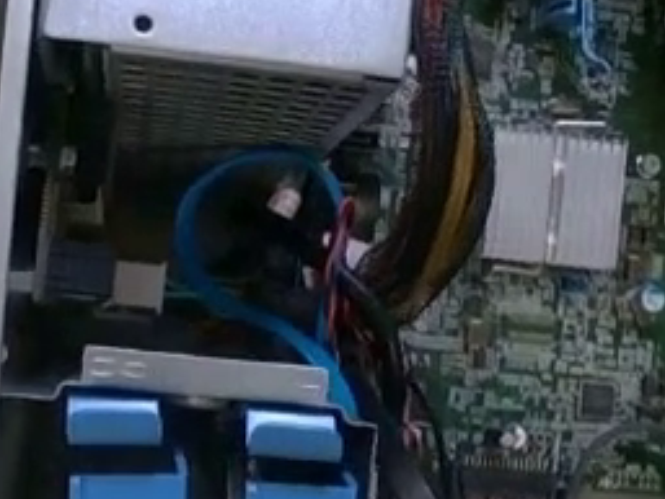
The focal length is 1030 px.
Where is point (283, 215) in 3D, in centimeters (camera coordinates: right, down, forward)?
(-1.2, -0.8, 25.4)

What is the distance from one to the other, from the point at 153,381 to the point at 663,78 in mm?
234

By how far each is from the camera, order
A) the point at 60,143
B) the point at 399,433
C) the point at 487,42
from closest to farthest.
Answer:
the point at 60,143 → the point at 399,433 → the point at 487,42

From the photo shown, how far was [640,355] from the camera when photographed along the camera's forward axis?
34.2 centimetres

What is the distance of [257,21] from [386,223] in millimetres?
139

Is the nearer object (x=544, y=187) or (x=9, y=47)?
(x=9, y=47)

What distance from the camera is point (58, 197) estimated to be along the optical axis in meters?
0.197

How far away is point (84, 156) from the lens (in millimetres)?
204

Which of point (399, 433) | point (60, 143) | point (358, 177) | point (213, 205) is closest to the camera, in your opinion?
point (60, 143)

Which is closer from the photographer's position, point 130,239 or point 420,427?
point 130,239

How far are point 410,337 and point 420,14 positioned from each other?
109 mm

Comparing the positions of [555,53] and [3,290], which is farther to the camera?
[555,53]

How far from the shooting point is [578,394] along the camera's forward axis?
13.24 inches

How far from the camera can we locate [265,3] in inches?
7.00

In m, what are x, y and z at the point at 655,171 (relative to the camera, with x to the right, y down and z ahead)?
(0.103, -0.024, 0.346)

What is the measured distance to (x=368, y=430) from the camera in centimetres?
18.5

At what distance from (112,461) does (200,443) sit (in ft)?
0.059

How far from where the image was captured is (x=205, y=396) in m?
0.179

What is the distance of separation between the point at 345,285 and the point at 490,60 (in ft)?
0.410

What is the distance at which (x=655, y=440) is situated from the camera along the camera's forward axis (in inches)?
13.44

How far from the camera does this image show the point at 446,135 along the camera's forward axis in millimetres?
251

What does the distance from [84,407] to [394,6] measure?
3.42 inches

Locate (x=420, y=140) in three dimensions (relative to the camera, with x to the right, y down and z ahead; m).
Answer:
(0.021, -0.026, 0.256)
